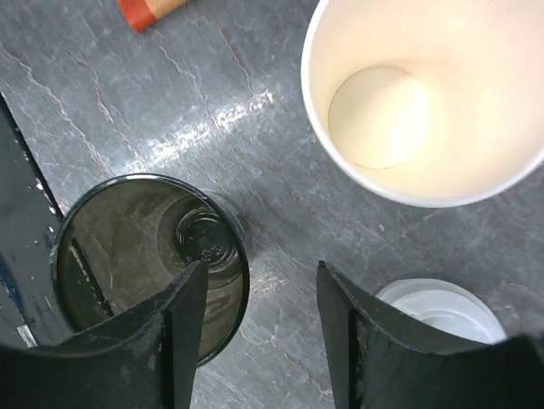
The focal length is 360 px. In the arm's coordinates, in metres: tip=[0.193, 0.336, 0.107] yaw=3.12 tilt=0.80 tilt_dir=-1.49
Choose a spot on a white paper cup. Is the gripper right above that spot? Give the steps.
White paper cup: pixel (448, 132)
Spot straight below the gripper: (278, 242)
Gap right in the picture ≈ 0.092 m
Gap up in the picture ≈ 0.063 m
Picture right, in the arm's axes = (cos(yaw), sin(yaw)) = (cos(3.12), sin(3.12)) = (-1.000, 0.022)
Picture up, in the arm's axes = (-sin(yaw), cos(yaw)) = (-0.022, -1.000)
Move = gap right * picture right + gap up * picture up = 0.092 * (-1.000, 0.022) + 0.063 * (-0.022, -1.000) = (-0.093, -0.061) m
New position = tip + move = (0.193, 0.336) + (-0.093, -0.061) = (0.100, 0.275) m
Distance to move = sqrt((-0.093)^2 + (-0.061)^2) = 0.111 m
Lined up (within 0.02 m)? 0.111 >= 0.02, so no
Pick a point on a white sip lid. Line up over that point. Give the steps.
White sip lid: pixel (438, 303)
Spot straight below the gripper: (278, 242)
Gap right in the picture ≈ 0.096 m
Gap up in the picture ≈ -0.034 m
Picture right, in the arm's axes = (cos(yaw), sin(yaw)) = (cos(3.12), sin(3.12)) = (-1.000, 0.022)
Picture up, in the arm's axes = (-sin(yaw), cos(yaw)) = (-0.022, -1.000)
Move = gap right * picture right + gap up * picture up = 0.096 * (-1.000, 0.022) + (-0.034) * (-0.022, -1.000) = (-0.095, 0.036) m
New position = tip + move = (0.193, 0.336) + (-0.095, 0.036) = (0.098, 0.372) m
Distance to move = sqrt((-0.095)^2 + 0.036^2) = 0.102 m
Lined up before moving (within 0.02 m)? 0.102 >= 0.02, so no
